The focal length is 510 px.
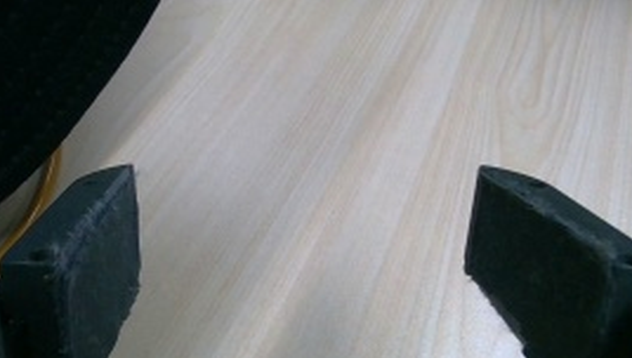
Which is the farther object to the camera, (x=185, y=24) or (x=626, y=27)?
(x=626, y=27)

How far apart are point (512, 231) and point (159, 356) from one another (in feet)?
0.37

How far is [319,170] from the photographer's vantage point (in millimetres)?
209

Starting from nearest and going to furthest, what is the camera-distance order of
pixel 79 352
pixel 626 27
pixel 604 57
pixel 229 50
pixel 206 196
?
pixel 79 352 < pixel 206 196 < pixel 229 50 < pixel 604 57 < pixel 626 27

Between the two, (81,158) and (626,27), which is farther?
(626,27)

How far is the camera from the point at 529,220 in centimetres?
9.0

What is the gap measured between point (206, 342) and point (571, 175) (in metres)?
0.16

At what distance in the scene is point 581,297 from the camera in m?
0.08

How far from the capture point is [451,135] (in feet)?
0.76

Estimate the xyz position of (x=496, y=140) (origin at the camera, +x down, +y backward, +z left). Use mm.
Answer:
(-17, -233, -78)

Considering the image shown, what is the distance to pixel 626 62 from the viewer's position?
0.28 m

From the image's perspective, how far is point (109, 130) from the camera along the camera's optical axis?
8.13 inches

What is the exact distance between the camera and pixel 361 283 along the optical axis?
0.18 meters

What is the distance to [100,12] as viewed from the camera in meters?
0.13

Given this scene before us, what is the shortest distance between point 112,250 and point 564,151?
20.8 centimetres

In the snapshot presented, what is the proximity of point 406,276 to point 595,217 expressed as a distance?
0.10 meters

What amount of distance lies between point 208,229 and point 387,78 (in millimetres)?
118

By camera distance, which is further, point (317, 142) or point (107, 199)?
point (317, 142)

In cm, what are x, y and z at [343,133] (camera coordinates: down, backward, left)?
(-2.0, -22.4, -1.1)

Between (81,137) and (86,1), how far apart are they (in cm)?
9.2

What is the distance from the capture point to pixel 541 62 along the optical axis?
0.894 feet

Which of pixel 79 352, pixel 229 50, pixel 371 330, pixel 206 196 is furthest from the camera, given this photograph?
pixel 229 50

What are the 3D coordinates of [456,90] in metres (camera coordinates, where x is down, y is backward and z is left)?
(-0.042, -0.250, -0.066)
